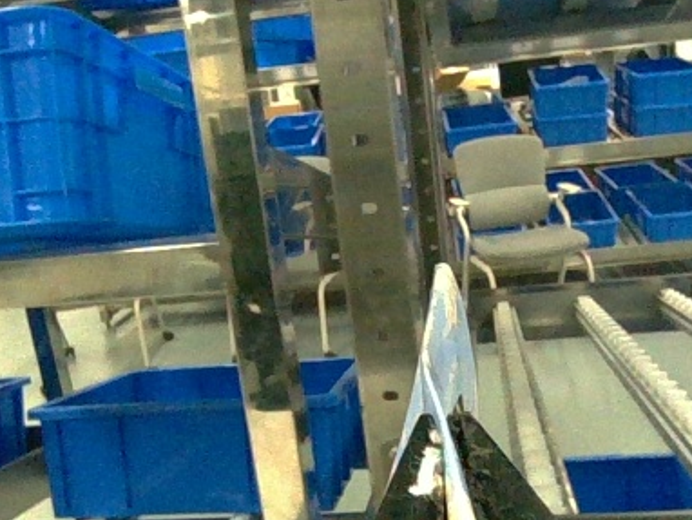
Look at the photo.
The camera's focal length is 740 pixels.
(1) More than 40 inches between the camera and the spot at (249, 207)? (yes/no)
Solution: no
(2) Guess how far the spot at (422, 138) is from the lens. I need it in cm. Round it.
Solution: Close to 109 centimeters.
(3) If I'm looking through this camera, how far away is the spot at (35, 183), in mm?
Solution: It's 540 millimeters away.
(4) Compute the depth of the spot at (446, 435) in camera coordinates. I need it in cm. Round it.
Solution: I'd say 9 centimeters.
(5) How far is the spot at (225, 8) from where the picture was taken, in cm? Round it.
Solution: It's roughly 48 centimeters from the lens.
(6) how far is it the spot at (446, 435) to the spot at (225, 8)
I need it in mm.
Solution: Around 441 millimeters.
